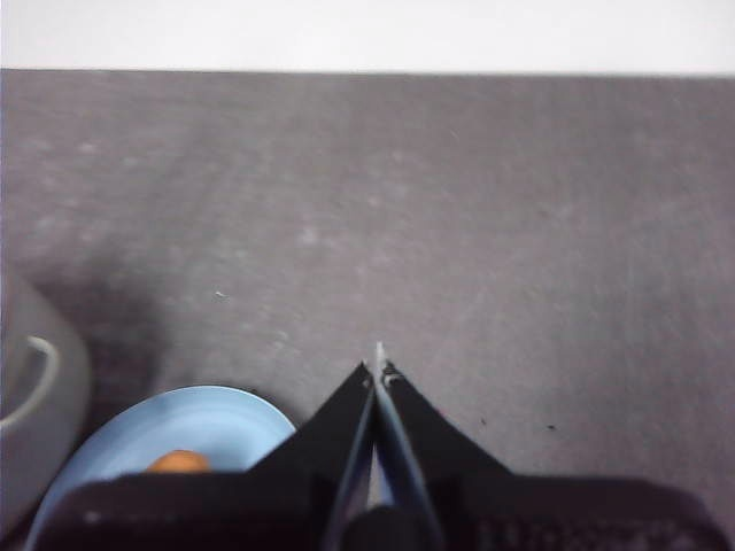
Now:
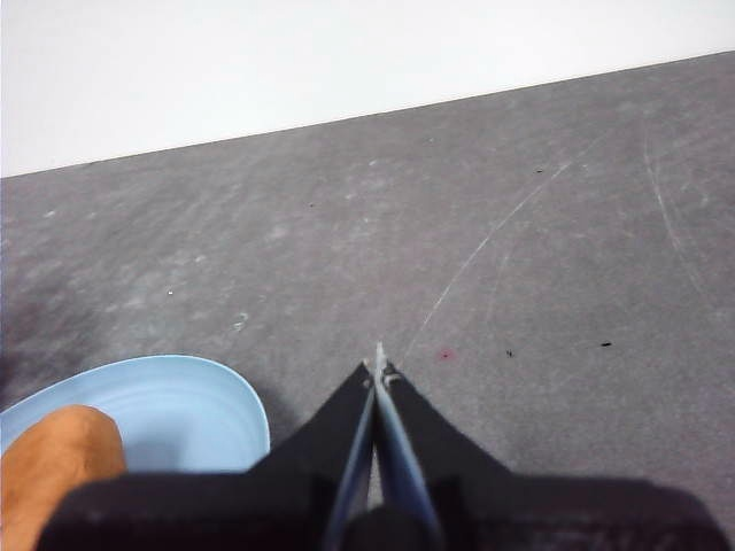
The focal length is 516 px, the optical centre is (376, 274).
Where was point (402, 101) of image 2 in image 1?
[433, 64]
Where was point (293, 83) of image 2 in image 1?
[326, 28]
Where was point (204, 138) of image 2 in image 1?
[230, 64]
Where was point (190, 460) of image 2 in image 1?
hidden
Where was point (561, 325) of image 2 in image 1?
[527, 404]
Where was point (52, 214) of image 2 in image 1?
[88, 148]
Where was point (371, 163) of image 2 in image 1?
[396, 156]
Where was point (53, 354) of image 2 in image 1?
[127, 347]
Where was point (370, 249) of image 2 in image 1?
[389, 280]
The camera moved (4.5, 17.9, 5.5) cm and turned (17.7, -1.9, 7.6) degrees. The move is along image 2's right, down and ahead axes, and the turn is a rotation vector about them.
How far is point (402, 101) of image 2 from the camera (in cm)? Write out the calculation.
In image 1: (433, 64)
Lens distortion: small
Without the rotation = (433, 64) rotated by (-17.7, 1.9, -7.6) degrees = (429, 227)
Parallax in y = 227 − 101 = 126 px
Pixels from centre = 227 − 274 = -47 px
Depth = (focal length × move down − pixels from centre × move ahead) ÷ parallax = (516 × 17.9 − (-47) × 5.5) ÷ 126 = (9236.4 − (-258.5)) ÷ 126 = 9494.9 ÷ 126 = 75.4 cm
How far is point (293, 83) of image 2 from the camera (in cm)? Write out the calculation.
In image 1: (326, 28)
Lens distortion: small
Without the rotation = (326, 28) rotated by (-17.7, 1.9, -7.6) degrees = (328, 210)
Parallax in y = 210 − 83 = 127 px
Pixels from centre = 210 − 274 = -64 px
Depth = (focal length × move down − pixels from centre × move ahead) ÷ parallax = (516 × 17.9 − (-64) × 5.5) ÷ 127 = (9236.4 − (-352)) ÷ 127 = 9588.4 ÷ 127 = 75.5 cm
